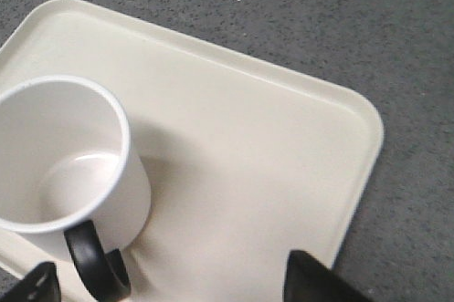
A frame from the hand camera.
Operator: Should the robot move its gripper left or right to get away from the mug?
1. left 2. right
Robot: 2
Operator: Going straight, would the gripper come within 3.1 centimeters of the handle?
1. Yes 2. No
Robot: 2
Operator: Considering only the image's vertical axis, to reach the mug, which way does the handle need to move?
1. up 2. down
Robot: 1
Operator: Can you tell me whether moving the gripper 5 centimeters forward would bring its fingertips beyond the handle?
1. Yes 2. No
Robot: 2
